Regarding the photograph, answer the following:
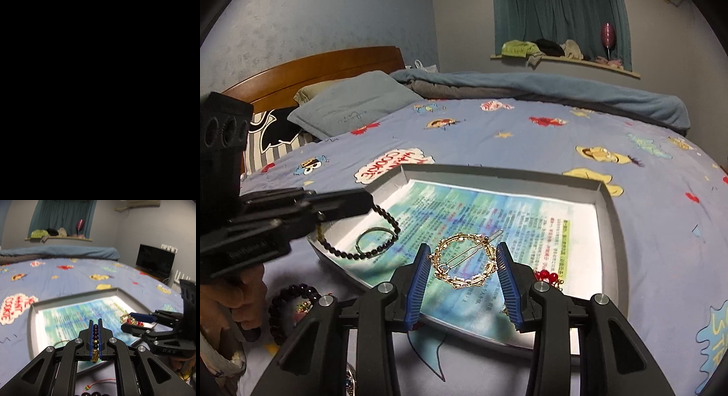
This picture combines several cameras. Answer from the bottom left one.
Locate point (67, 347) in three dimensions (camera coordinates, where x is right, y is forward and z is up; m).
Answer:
(-0.026, 0.068, -0.042)

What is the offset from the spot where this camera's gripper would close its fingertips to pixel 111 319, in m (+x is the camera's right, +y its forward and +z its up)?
(0.039, 0.111, -0.019)

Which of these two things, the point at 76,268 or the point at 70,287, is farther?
the point at 76,268

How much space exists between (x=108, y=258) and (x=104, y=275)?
2.246 feet

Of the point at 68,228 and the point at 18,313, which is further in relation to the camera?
the point at 68,228

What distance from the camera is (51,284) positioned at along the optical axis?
1.206 ft

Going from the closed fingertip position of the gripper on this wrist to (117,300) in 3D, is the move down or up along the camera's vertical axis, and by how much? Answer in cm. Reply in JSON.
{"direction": "up", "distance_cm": 2.8}

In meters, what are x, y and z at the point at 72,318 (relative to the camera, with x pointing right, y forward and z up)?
(-0.063, 0.222, -0.052)

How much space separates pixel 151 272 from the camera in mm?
1358

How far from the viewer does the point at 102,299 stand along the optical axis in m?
0.31

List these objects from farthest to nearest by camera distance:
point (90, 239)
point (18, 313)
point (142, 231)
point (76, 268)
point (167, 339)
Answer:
point (90, 239)
point (142, 231)
point (76, 268)
point (18, 313)
point (167, 339)

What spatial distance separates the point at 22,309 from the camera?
204mm

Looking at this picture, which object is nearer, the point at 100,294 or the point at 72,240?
the point at 100,294

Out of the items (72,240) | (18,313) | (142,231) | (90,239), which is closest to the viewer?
(18,313)

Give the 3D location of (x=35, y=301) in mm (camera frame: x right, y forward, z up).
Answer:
(-201, 249, -10)

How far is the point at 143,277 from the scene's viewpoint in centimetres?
69.2

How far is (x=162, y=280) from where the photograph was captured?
118.9cm

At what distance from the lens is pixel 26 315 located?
0.19 metres

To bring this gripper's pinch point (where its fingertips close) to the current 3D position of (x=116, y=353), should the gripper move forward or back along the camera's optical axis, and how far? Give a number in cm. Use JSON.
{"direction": "back", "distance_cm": 6.6}

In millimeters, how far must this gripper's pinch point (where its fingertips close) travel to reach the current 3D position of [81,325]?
92

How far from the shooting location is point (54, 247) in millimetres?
837

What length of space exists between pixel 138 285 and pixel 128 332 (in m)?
0.42

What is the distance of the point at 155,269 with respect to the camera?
127.1 centimetres

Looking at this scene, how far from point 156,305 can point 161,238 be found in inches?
65.63

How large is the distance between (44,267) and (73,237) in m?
1.73

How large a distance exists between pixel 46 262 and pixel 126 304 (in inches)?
28.79

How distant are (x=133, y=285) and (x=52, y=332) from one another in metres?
0.45
